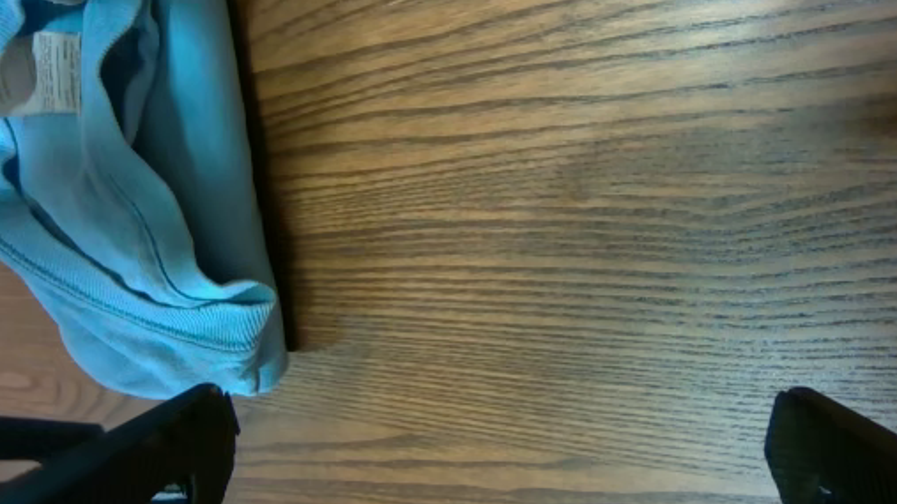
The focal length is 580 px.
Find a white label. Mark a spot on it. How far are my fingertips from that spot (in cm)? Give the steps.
Where the fingertips would meet: pixel (499, 416), depth ≈ 9.5 cm
White label: pixel (29, 84), depth ≈ 18.5 cm
Ahead = object depth − fingertip depth = 18.5 − 9.5 = 9.0 cm
Right of the fingertips ≈ -15.4 cm
Down from the fingertips ≈ -7.5 cm
Straight-line distance = √(ahead² + right² + down²) = √(9.0² + (-15.4)² + (-7.5)²) = 19.3 cm
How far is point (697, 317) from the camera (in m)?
0.17
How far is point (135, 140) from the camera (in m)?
0.21
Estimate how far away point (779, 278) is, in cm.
15.1
